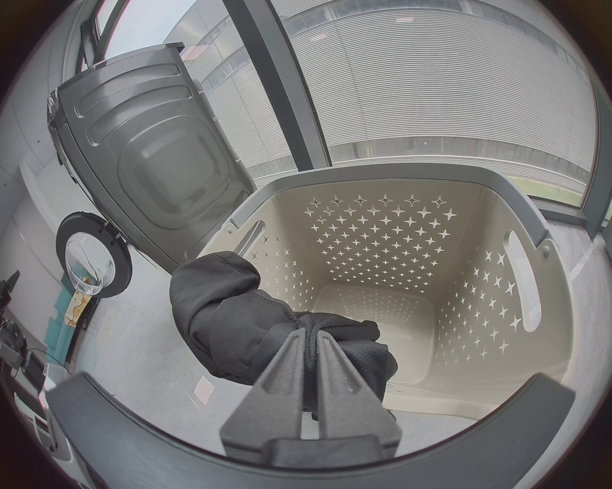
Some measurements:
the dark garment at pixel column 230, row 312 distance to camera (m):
0.124
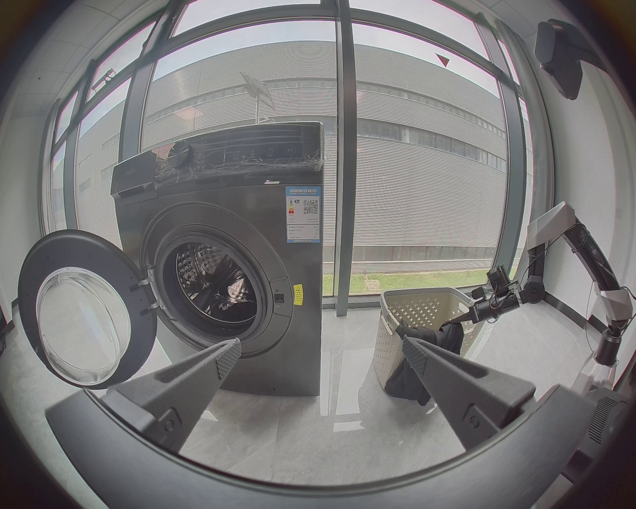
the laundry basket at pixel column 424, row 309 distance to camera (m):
0.671
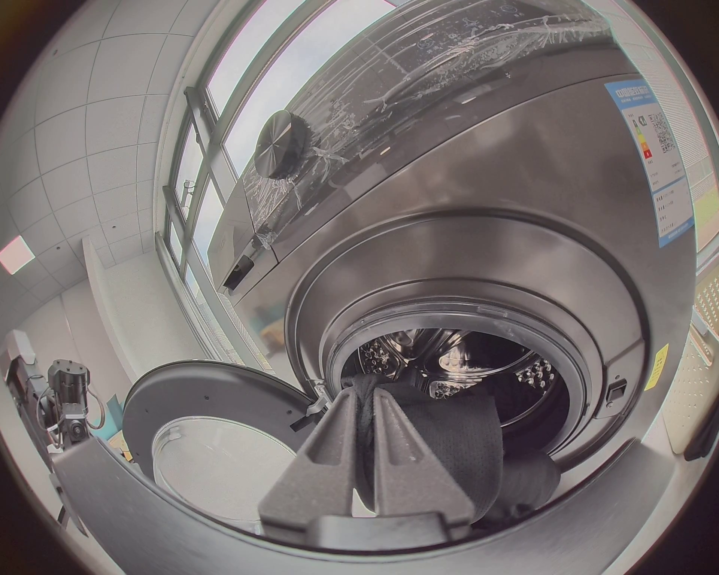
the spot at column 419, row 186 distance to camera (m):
0.112
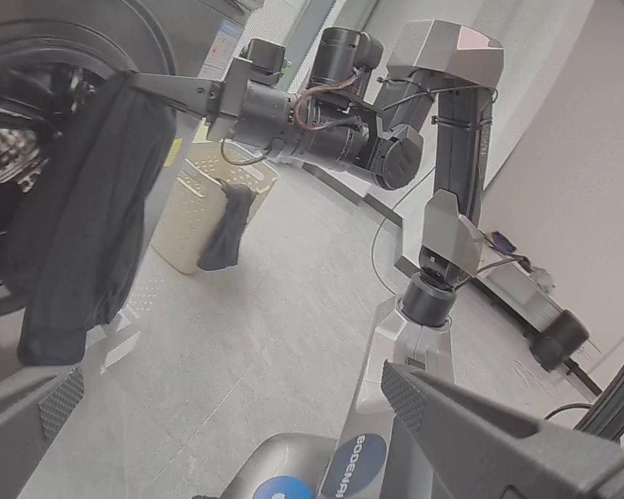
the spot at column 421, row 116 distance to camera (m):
0.332
